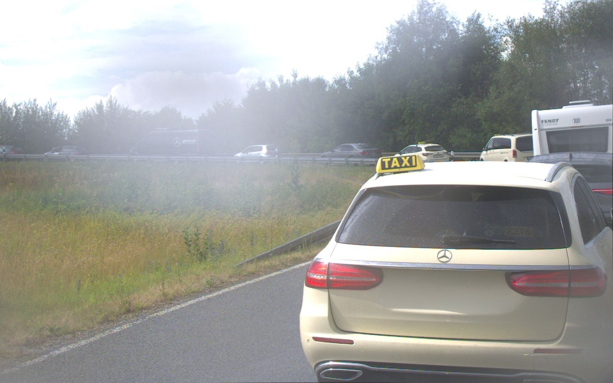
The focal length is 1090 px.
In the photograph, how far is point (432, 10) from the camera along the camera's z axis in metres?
77.9

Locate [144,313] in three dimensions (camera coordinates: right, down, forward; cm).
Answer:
(-155, 122, 1062)

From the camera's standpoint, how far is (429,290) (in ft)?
18.8

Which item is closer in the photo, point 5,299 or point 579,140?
point 5,299

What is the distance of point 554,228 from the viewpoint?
5598mm

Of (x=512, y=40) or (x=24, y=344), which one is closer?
(x=24, y=344)

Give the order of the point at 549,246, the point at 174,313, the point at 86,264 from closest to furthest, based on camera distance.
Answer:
the point at 549,246, the point at 174,313, the point at 86,264

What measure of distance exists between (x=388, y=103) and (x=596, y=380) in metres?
72.4

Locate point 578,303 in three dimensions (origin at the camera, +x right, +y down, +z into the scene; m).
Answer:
(1.37, 0.57, 5.45)

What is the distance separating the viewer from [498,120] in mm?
71013

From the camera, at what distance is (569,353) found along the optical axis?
5.44m

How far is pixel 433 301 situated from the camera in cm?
565

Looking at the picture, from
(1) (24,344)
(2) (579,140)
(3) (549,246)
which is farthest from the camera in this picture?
(2) (579,140)

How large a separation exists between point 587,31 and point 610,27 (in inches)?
57.5

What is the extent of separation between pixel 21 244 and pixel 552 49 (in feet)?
189

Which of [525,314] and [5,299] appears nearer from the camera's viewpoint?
[525,314]

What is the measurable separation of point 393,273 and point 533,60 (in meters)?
66.6

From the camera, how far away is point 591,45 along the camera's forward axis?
233 ft

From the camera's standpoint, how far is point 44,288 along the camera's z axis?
14432mm

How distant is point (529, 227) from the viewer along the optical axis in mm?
5623

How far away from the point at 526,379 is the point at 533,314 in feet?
1.06

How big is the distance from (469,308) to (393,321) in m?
0.41

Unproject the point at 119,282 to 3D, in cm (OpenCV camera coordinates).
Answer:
(-242, 124, 1434)
